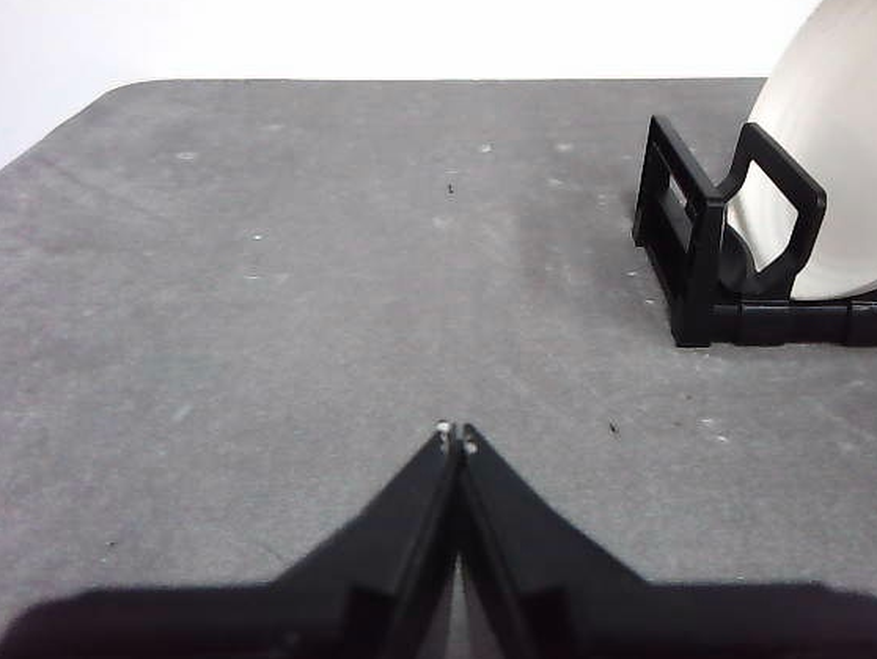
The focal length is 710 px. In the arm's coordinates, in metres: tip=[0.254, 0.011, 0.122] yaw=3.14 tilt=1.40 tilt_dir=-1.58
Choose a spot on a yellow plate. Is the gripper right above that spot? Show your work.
Yellow plate: at (869, 147)
Going straight down, the gripper lands: below the picture
Error right in the picture ~ 0.215 m
Error up in the picture ~ 0.260 m
Picture right, in the arm's axes = (cos(yaw), sin(yaw)) = (cos(3.14), sin(3.14)) = (-1.000, 0.002)
Picture up, in the arm's axes = (-sin(yaw), cos(yaw)) = (-0.002, -1.000)
Move = error right * picture right + error up * picture up = 0.215 * (-1.000, 0.002) + 0.260 * (-0.002, -1.000) = (-0.216, -0.260) m
New position = tip + move = (0.254, 0.011) + (-0.216, -0.260) = (0.038, -0.249) m
Distance to move = sqrt((-0.216)**2 + (-0.260)**2) = 0.338 m
Lined up (within 0.02 m)? 0.338 >= 0.02, so no
